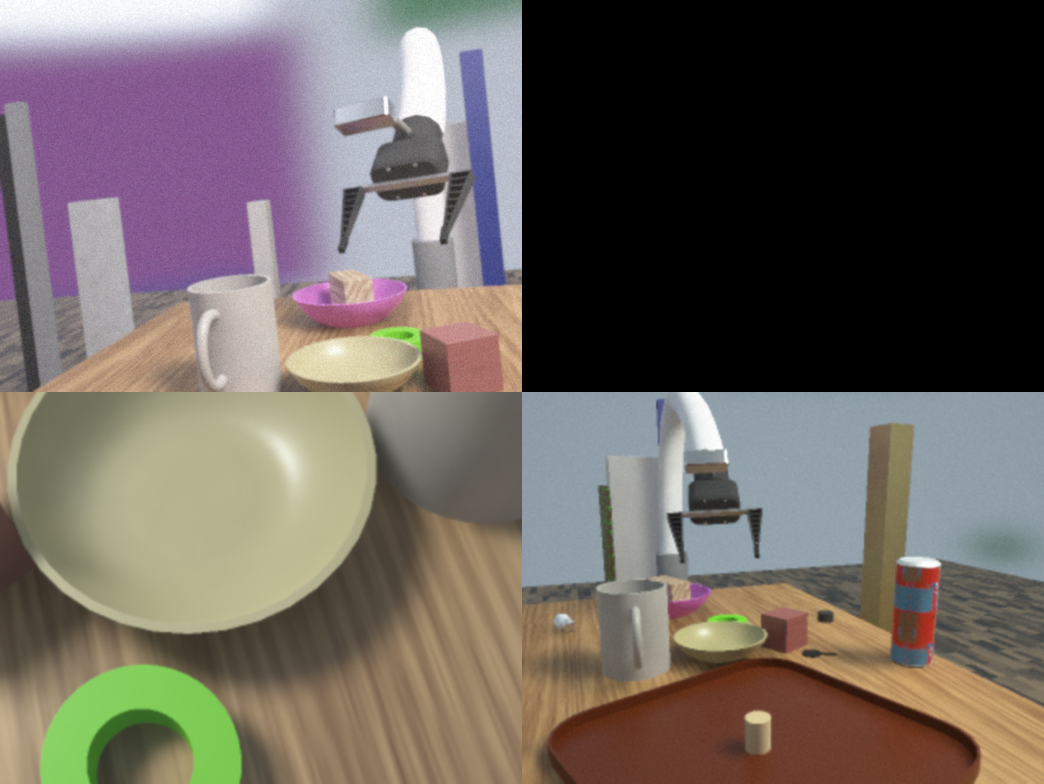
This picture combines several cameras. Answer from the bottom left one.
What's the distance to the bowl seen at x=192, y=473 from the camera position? 27.4 cm
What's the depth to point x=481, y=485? 25.3 cm
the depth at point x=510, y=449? 23.3 cm
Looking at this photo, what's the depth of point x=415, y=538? 27.2 cm
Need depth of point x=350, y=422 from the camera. 25.8 cm
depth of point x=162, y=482 27.2 cm
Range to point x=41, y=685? 24.4 cm
